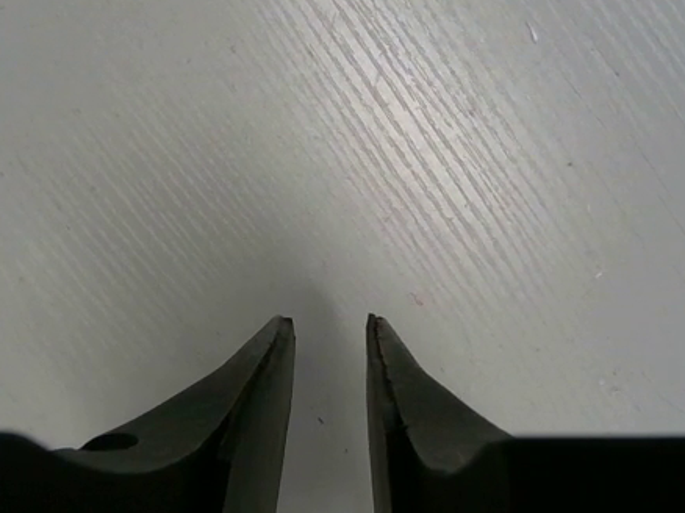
Estimate how far from the lens pixel (16, 430) is. (in centimetres)
20.9
Distance of pixel (208, 274) from the lens? (in centimetres)
20.5
For this image, determine the depth of pixel (629, 44). (in centimetres)
19.8
Of pixel (150, 446) and pixel (432, 82), which lies nearer to the camera?
pixel (150, 446)
Say the depth of pixel (116, 78). (in centimetres)
19.9
the camera and pixel (277, 236) less than 10 cm apart?
No.
How far is pixel (432, 82) to pixel (208, 274)? (in centimetres)
9.7
